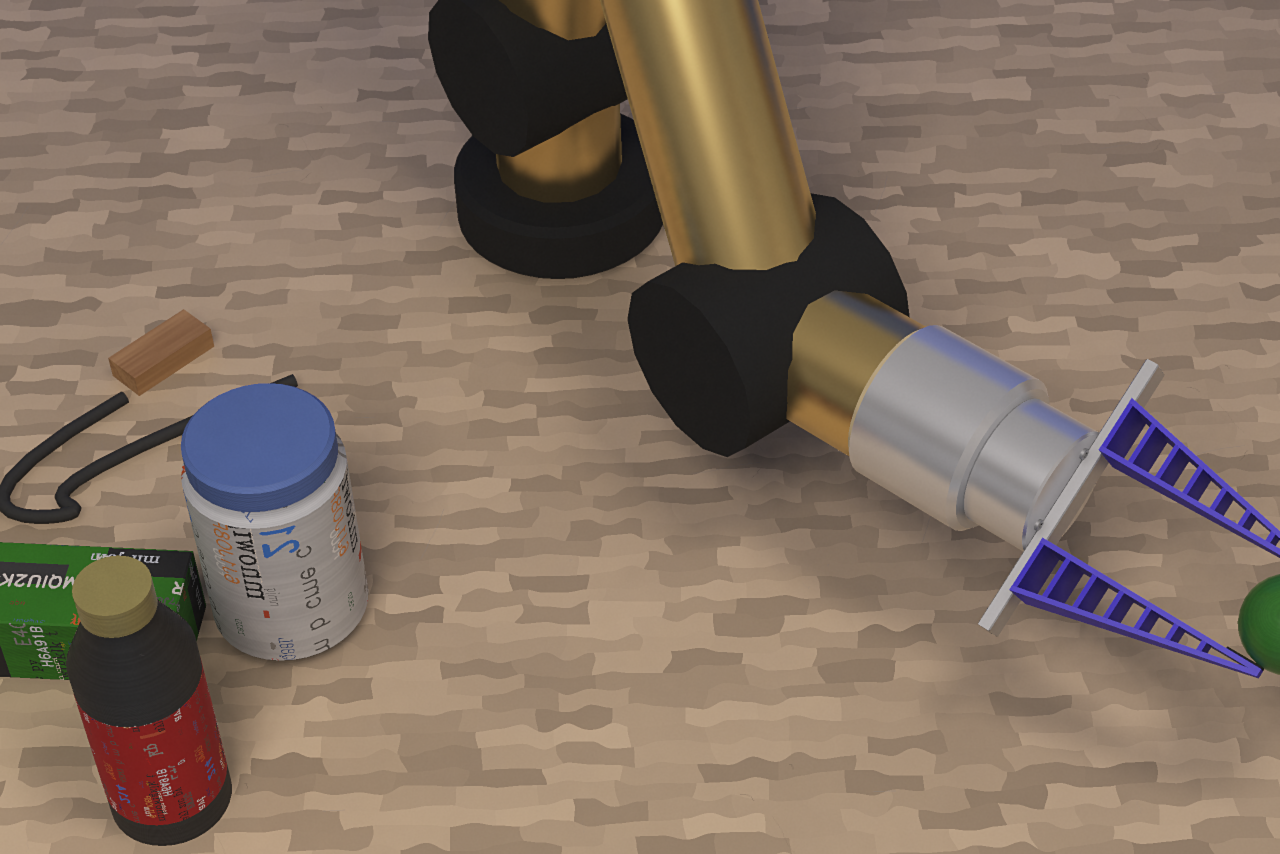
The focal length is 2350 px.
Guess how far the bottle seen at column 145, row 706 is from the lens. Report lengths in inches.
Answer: 36
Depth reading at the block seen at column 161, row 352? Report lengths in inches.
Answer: 46
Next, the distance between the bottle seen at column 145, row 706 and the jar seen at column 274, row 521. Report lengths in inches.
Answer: 4
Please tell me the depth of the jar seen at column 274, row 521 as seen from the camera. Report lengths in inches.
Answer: 38
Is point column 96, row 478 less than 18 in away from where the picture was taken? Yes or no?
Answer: no
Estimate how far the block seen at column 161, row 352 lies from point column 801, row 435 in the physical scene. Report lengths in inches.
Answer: 13
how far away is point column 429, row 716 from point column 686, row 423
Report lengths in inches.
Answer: 7
